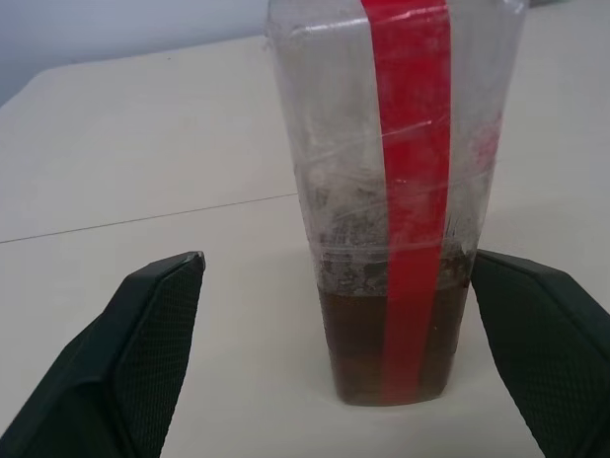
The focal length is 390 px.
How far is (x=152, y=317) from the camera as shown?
6.8 centimetres

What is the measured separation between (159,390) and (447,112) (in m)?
0.076

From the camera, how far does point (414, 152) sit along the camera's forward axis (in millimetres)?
79

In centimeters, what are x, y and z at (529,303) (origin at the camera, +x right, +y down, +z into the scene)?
(4.3, 1.4, 7.4)

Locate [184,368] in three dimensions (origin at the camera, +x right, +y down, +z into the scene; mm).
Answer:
(-26, 31, 85)

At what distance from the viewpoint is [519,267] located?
79mm

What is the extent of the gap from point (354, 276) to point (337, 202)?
0.071ft

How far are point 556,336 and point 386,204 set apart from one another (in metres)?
0.040

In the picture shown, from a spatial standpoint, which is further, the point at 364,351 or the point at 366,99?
the point at 364,351

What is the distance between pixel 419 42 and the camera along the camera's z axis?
0.069m

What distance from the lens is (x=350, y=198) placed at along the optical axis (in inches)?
3.36

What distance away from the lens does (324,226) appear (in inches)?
3.59

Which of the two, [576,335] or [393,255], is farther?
[393,255]

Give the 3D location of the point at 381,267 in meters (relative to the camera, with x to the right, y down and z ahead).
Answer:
(0.018, 0.009, 0.093)

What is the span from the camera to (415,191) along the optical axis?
0.271 ft

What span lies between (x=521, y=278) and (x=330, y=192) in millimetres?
43

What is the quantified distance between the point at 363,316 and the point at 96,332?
6.6 centimetres

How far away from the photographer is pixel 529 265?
8.0 cm

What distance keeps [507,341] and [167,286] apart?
7.2 centimetres

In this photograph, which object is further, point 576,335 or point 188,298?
point 188,298

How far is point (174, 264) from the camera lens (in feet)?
0.279
